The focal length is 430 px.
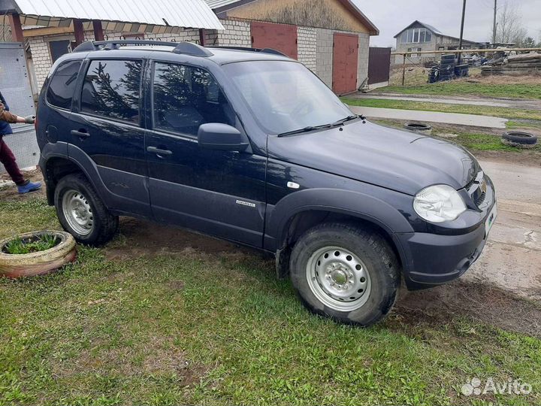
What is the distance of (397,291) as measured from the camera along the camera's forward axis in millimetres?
3090

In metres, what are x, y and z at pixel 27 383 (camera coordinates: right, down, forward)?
(-1.57, 1.16, 2.79)

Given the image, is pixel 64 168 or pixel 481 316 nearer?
pixel 481 316

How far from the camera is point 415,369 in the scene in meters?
2.83

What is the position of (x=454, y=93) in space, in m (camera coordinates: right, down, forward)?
(8.74, -5.20, 20.59)

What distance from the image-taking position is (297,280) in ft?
11.1

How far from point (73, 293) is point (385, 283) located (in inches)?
105

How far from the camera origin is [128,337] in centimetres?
321

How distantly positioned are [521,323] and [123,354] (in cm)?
297

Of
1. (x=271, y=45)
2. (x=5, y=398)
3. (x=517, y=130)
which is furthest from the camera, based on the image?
(x=271, y=45)

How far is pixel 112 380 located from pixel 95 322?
0.73 meters

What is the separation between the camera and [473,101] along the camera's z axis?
1764 cm

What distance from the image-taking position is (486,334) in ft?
10.5

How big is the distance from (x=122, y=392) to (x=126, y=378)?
112 mm

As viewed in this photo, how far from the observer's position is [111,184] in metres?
4.23

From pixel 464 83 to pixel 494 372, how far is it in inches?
978

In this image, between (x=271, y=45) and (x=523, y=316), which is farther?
(x=271, y=45)

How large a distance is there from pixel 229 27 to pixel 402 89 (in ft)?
43.3

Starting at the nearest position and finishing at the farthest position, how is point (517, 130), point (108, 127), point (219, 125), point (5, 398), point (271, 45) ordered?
point (5, 398), point (219, 125), point (108, 127), point (517, 130), point (271, 45)

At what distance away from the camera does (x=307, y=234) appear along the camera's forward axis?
10.8 feet

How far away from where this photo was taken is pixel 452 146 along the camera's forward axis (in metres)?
3.84

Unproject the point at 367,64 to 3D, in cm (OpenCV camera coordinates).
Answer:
(534, -761, 2377)

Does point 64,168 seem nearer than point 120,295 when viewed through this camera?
No
